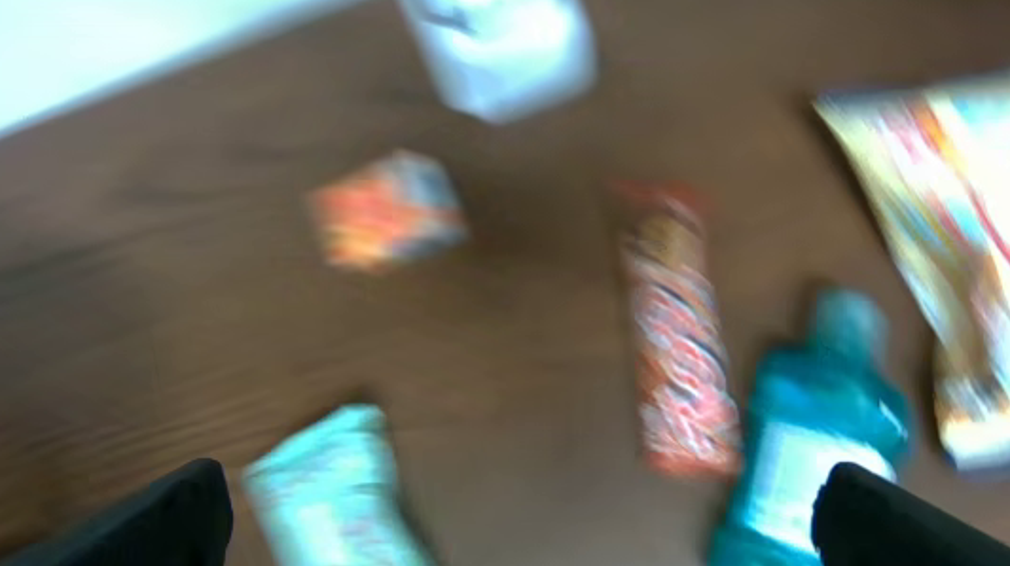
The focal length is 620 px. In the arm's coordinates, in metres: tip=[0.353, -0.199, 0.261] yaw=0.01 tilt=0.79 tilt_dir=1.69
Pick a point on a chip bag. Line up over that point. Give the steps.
Chip bag: pixel (961, 146)
Spot straight below the gripper: (562, 493)
Offset right in the picture ≈ 0.223 m
Offset up in the picture ≈ 0.182 m
Picture right, in the arm's axes = (cos(yaw), sin(yaw)) = (cos(0.01), sin(0.01)) = (1.000, 0.010)
Picture up, in the arm's axes = (-sin(yaw), cos(yaw)) = (-0.010, 1.000)
Move = offset right * picture right + offset up * picture up = 0.223 * (1.000, 0.010) + 0.182 * (-0.010, 1.000) = (0.221, 0.184) m
New position = tip + move = (0.353, -0.199) + (0.221, 0.184) = (0.574, -0.015) m
Length of the move = sqrt(0.221^2 + 0.184^2) = 0.288 m
Lined up before the move (within 0.02 m)? 0.288 >= 0.02, so no
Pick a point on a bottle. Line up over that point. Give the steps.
Bottle: pixel (827, 413)
Spot straight below the gripper: (562, 493)
Offset right in the picture ≈ 0.140 m
Offset up in the picture ≈ 0.041 m
Picture right, in the arm's axes = (cos(yaw), sin(yaw)) = (cos(0.01), sin(0.01)) = (1.000, 0.010)
Picture up, in the arm's axes = (-sin(yaw), cos(yaw)) = (-0.010, 1.000)
Move = offset right * picture right + offset up * picture up = 0.140 * (1.000, 0.010) + 0.041 * (-0.010, 1.000) = (0.140, 0.042) m
New position = tip + move = (0.353, -0.199) + (0.140, 0.042) = (0.493, -0.157) m
Length of the move = sqrt(0.140^2 + 0.042^2) = 0.146 m
Lined up before the move (within 0.02 m)? 0.146 >= 0.02, so no
